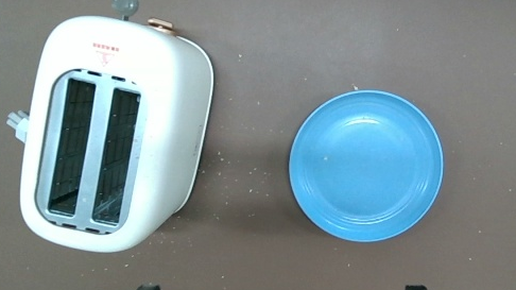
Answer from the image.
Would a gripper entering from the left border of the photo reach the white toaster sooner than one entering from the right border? Yes.
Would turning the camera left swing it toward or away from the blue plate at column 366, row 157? Away from.
